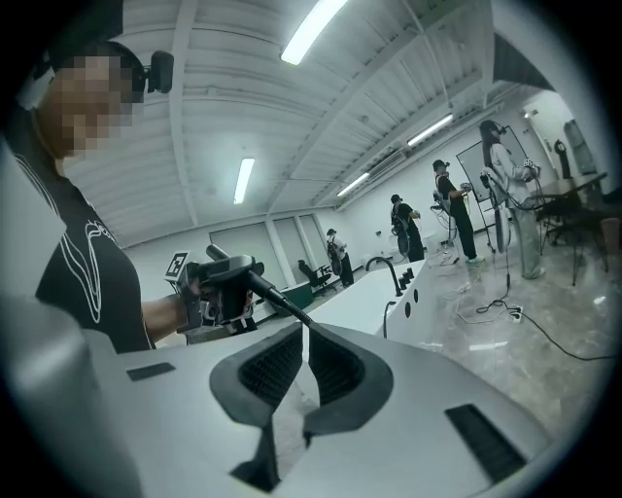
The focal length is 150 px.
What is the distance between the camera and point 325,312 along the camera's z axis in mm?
1123

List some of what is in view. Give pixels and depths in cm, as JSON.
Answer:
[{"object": "bathtub", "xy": [374, 293], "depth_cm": 111.8}]

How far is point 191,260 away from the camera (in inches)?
9.07

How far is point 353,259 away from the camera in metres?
5.453

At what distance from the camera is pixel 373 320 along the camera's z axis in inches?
28.41

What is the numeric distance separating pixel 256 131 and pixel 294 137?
634 mm

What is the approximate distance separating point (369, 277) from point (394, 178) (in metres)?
3.824

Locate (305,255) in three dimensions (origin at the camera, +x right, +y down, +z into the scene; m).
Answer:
(-0.101, 0.127, 4.551)

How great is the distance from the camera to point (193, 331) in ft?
0.642

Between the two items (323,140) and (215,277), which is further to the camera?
(323,140)

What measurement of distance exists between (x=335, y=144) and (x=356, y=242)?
393.6 cm

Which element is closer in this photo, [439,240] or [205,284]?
[205,284]

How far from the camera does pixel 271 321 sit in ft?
10.307

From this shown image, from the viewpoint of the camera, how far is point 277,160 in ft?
7.615

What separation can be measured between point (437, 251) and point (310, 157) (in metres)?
3.756

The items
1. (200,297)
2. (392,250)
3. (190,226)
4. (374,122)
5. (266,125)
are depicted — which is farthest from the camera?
(392,250)

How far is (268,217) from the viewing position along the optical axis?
13.567 ft

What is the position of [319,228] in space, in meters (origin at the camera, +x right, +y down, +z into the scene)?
(0.357, -0.797, 4.983)
